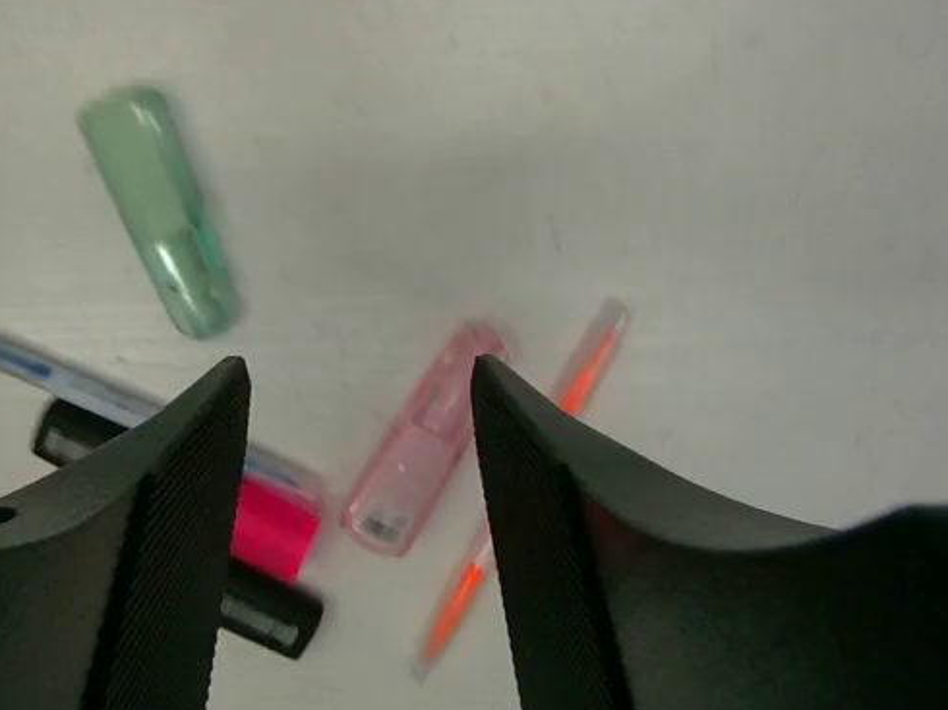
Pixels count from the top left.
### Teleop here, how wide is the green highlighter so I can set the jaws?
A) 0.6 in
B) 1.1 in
B

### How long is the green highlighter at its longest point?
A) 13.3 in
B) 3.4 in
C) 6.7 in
B

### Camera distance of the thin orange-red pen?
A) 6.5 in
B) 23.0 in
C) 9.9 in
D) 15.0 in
C

